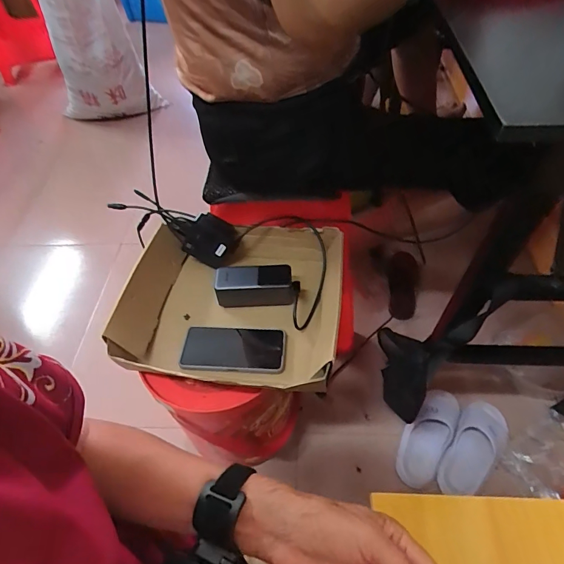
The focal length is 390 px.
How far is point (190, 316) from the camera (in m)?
0.619
